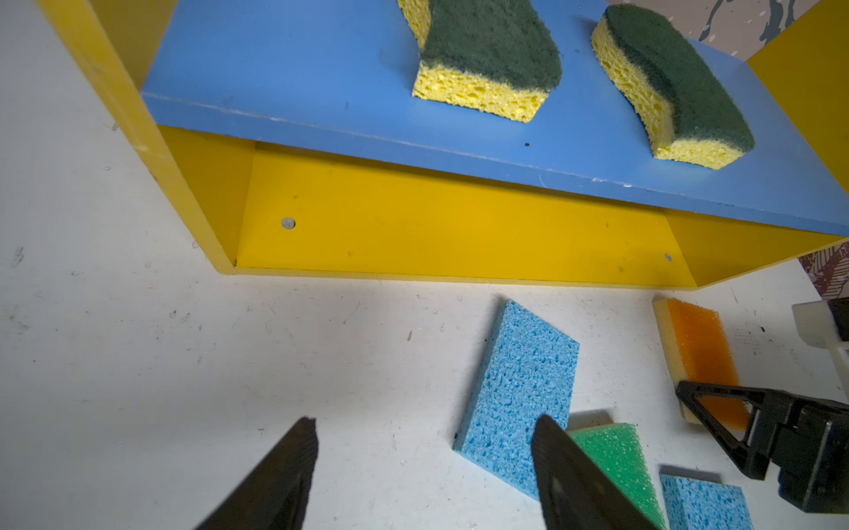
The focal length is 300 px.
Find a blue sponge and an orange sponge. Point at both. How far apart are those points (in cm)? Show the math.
Blue sponge: at (526, 380), depth ≈ 23.7 cm
Orange sponge: at (700, 361), depth ≈ 30.1 cm
Gap across the image ≈ 19.8 cm
Depth gap = 30.1 - 23.7 = 6.4 cm
Total distance = √(gap across the image² + depth gap²) = √(19.8² + 6.4²) = 20.8 cm
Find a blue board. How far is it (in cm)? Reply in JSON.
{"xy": [299, 74], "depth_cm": 11.7}
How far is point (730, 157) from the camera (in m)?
0.190
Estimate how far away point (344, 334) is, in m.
0.223
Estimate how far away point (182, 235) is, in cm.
21.5
